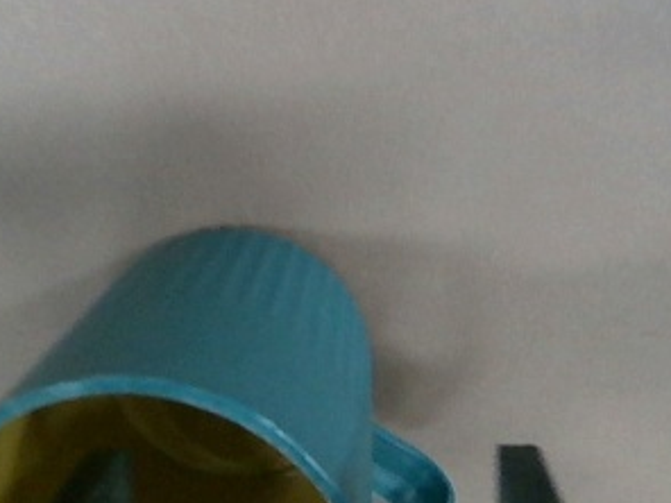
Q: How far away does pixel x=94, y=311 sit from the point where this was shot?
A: Roughly 19 centimetres from the viewpoint.
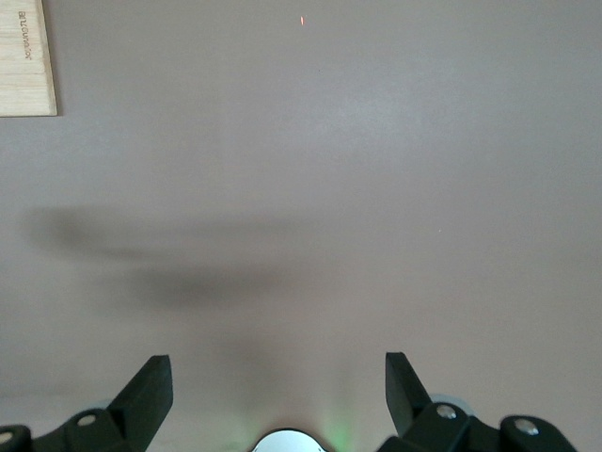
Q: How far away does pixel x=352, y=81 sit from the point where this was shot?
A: Roughly 59 centimetres from the viewpoint.
